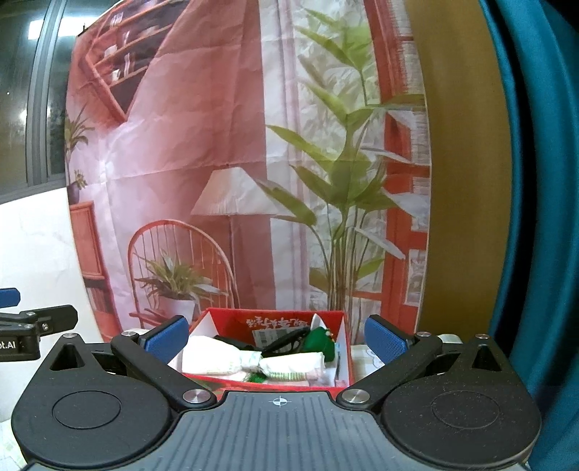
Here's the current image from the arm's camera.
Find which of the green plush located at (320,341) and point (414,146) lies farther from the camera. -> My answer is point (414,146).
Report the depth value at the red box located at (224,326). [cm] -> Around 60.8 centimetres.
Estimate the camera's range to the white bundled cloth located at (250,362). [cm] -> About 42.6 centimetres.
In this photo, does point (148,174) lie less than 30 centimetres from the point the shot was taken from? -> no
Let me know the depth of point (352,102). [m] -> 0.542 metres or so.
